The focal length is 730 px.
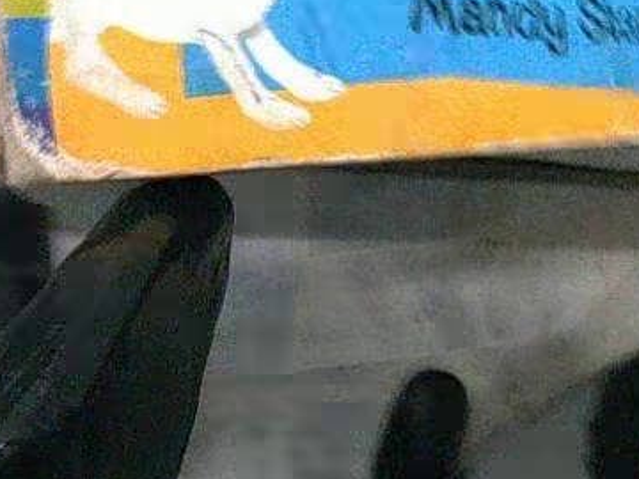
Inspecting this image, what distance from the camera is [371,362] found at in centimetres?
61.7

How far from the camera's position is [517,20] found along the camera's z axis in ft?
0.36

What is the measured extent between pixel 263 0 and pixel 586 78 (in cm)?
5.7

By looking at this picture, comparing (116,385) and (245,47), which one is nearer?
(116,385)

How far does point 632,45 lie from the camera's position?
0.12 m

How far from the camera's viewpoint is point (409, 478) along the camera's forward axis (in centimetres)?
59.7

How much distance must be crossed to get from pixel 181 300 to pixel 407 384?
566 mm

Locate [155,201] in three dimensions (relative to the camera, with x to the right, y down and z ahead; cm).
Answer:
(-1.8, -0.4, 8.4)

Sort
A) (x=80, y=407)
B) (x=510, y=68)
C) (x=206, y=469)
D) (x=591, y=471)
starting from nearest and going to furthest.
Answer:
1. (x=80, y=407)
2. (x=510, y=68)
3. (x=591, y=471)
4. (x=206, y=469)

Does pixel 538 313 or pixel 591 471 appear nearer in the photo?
pixel 591 471

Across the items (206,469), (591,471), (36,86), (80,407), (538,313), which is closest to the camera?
(80,407)

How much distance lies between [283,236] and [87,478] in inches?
20.46

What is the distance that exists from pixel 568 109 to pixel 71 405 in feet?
0.29

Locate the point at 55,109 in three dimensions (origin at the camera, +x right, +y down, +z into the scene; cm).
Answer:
(-3.1, -1.5, 8.8)

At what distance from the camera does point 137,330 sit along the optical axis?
0.231 feet

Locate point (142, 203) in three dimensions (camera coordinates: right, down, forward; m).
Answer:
(-0.019, -0.004, 0.084)

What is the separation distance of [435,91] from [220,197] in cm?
3.6

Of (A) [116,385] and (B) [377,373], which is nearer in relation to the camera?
(A) [116,385]

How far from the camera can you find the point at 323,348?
1.976 feet

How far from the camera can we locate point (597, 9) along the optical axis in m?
0.12

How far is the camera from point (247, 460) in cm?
58.6

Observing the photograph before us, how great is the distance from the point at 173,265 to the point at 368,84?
0.04 meters

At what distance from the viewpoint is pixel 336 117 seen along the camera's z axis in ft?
0.32
